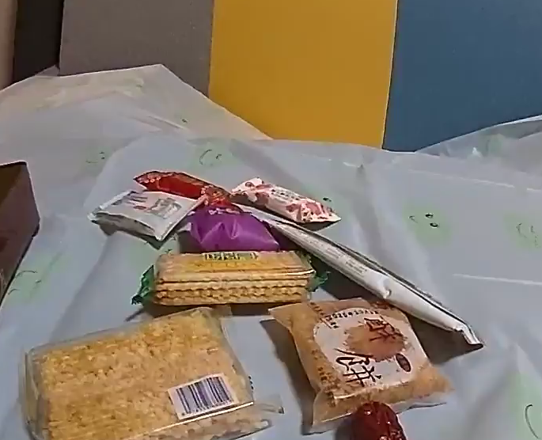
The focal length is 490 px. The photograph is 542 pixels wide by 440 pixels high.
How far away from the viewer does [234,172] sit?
44.9 cm

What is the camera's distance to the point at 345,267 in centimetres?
28.9

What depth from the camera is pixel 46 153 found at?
515 millimetres

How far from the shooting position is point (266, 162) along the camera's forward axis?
460 mm

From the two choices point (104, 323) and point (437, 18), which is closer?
point (104, 323)

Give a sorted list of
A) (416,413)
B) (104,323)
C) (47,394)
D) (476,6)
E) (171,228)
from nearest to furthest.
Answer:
(47,394) < (416,413) < (104,323) < (171,228) < (476,6)

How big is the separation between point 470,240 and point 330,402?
224mm

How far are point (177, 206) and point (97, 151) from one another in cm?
19.4

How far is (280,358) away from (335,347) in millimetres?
35

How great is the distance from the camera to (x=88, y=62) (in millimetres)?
1036

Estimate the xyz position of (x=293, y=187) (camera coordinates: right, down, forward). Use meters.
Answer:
(0.019, -0.028, 0.421)

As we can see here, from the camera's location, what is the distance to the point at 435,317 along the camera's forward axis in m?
0.252

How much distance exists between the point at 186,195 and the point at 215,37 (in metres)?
0.717

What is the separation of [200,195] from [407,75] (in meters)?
0.739

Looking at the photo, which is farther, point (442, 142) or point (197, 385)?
point (442, 142)

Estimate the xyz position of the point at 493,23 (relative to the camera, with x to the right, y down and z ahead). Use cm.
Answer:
(45.9, -44.8, 91.6)

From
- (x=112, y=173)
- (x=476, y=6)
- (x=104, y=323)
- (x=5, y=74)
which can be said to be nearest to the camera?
(x=104, y=323)

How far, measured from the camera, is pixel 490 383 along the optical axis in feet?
0.764

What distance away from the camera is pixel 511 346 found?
10.23 inches

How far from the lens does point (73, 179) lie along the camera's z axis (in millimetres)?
433

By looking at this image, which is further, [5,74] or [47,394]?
[5,74]

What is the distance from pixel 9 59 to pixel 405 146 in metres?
1.221

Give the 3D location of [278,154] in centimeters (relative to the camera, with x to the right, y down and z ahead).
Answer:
(0.6, -6.4, 47.5)
